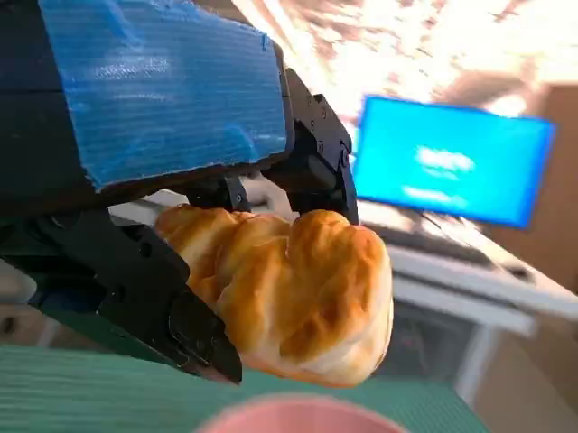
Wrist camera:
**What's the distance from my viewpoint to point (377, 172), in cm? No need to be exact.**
112 cm

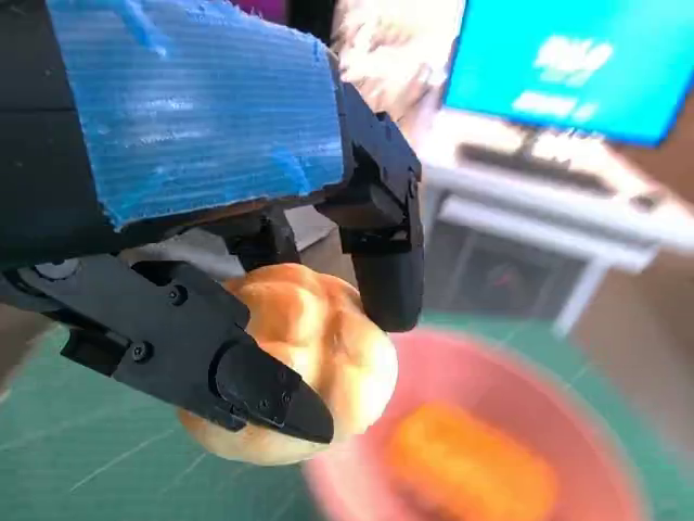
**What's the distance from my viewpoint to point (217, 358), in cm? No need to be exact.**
9 cm

